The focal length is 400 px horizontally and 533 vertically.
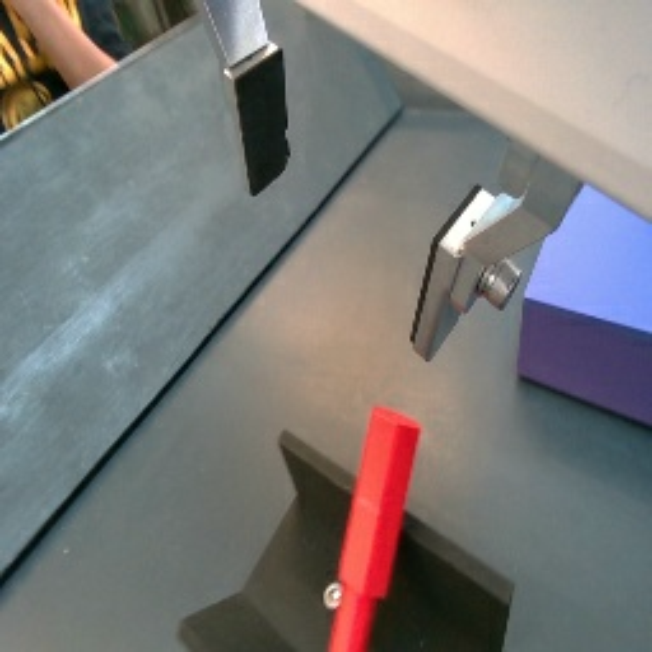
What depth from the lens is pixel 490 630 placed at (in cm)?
16.7

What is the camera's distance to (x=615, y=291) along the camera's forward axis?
8.35 inches

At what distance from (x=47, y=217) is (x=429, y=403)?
1.050ft

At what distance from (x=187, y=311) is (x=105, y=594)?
6.71 inches

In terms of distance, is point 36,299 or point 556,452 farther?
point 36,299

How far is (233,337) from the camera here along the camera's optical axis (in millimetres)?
350

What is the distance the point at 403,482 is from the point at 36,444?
0.264 metres

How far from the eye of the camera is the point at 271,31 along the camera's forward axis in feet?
1.555

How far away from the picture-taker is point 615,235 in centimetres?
23.6

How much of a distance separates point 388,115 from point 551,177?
0.476 metres

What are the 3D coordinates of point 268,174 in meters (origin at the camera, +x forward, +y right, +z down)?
(0.177, -0.022, -0.051)

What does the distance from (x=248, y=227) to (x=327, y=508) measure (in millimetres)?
241

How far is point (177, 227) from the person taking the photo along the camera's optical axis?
36.3 cm

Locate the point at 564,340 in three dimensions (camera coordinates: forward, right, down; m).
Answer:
(0.224, 0.139, 0.006)

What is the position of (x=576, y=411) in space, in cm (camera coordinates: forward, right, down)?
(23.7, 15.5, 3.9)

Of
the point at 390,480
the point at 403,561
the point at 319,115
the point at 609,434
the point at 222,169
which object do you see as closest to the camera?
the point at 390,480

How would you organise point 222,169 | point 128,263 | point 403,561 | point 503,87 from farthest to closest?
point 222,169 → point 128,263 → point 403,561 → point 503,87

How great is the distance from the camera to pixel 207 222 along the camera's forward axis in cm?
37.6

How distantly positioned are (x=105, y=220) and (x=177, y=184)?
0.224 ft

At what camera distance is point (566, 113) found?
58 millimetres

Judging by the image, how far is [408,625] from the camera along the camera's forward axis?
188 mm

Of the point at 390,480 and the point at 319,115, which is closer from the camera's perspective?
the point at 390,480

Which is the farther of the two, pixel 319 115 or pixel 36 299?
pixel 319 115
